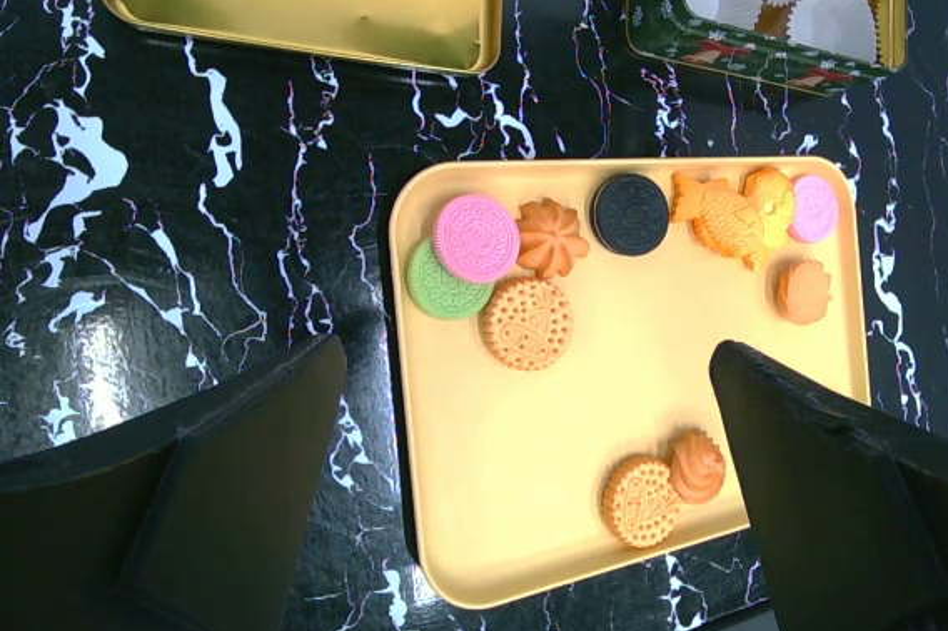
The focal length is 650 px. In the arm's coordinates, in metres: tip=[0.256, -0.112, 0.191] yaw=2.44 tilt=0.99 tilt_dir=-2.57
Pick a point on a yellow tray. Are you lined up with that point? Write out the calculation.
Yellow tray: at (513, 451)
Spot straight below the gripper: (378, 328)
Error right in the image ≈ 0.071 m
Error up in the image ≈ -0.063 m
Image right, in the arm's axes = (cos(yaw), sin(yaw)) = (cos(2.44), sin(2.44)) = (-0.764, 0.645)
Image up, in the arm's axes = (-sin(yaw), cos(yaw)) = (-0.645, -0.764)
Move = error right × image right + error up × image up = 0.071 × (-0.764, 0.645) + (-0.063) × (-0.645, -0.764) = (-0.014, 0.094) m
New position = tip + move = (0.256, -0.112) + (-0.014, 0.094) = (0.242, -0.018) m
Distance to move = √((-0.014)² + 0.094²) = 0.095 m
Lined up (within 0.02 m)? 0.095 ≥ 0.02, so no
